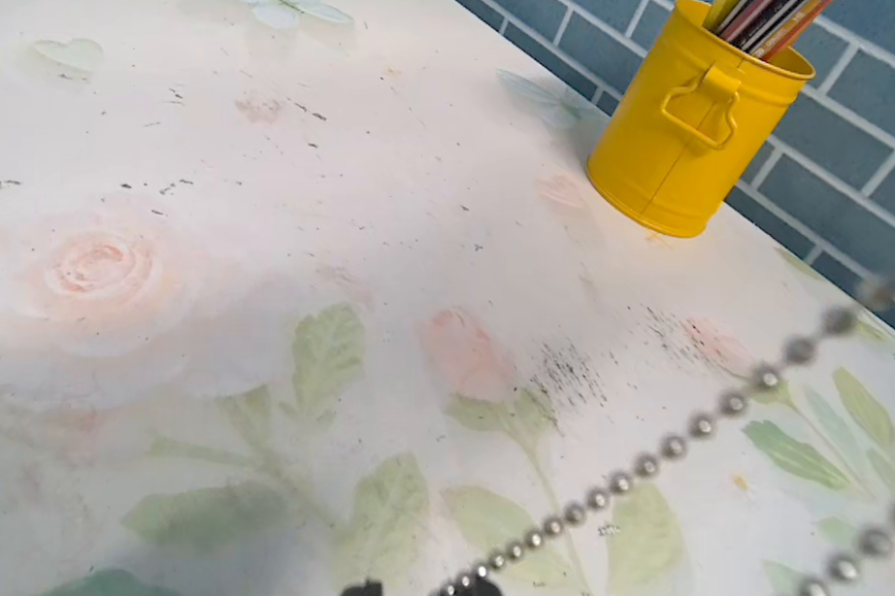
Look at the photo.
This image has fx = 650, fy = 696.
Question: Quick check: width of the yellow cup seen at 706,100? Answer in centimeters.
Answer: Probably around 8.2 centimeters.

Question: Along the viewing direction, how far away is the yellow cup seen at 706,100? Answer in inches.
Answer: It's roughly 14.7 inches from the lens.

